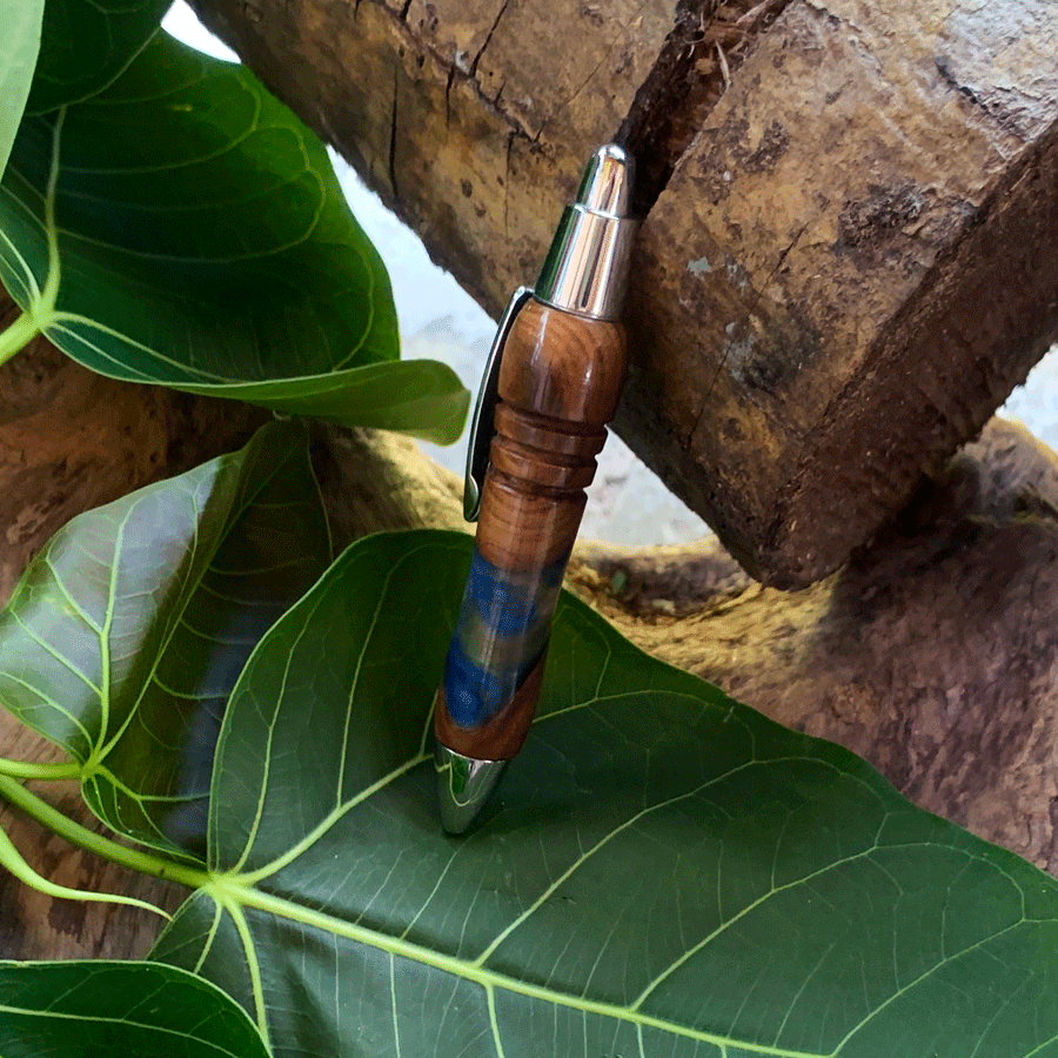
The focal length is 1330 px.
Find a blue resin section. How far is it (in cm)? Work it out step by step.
Position in the image: (496, 637)
Opposite edges: (461, 727), (564, 557)
Span in pixels = √((564 - 461)² + (727 - 557)²) = 199 px
Actual span ≈ 3.6 cm
Distance from the camera = focal length · actual span / span in pixels = 1330 · 3.6 / 199 = 24.1 cm
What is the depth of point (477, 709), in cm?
24.5
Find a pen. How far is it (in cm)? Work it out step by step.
Position in the image: (533, 483)
Opposite edges: (453, 831), (608, 145)
Span in pixels = √((608 - 453)² + (831 - 145)²) = 703 px
Actual span ≈ 12.4 cm
Distance from the camera = focal length · actual span / span in pixels = 1330 · 12.4 / 703 = 23.5 cm
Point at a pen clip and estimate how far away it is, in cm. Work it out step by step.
Position in the image: (487, 409)
Opposite edges: (466, 517), (520, 287)
Span in pixels = √((520 - 466)² + (517 - 287)²) = 236 px
Actual span ≈ 4.4 cm
Distance from the camera = focal length · actual span / span in pixels = 1330 · 4.4 / 236 = 24.8 cm
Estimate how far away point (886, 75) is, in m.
0.22
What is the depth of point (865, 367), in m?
0.23
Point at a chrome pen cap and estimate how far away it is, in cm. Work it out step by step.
Position in the image: (593, 242)
Opposite edges: (576, 313), (616, 146)
Span in pixels = √((616 - 576)² + (313 - 146)²) = 172 px
Actual span ≈ 2.9 cm
Distance from the camera = focal length · actual span / span in pixels = 1330 · 2.9 / 172 = 22.4 cm
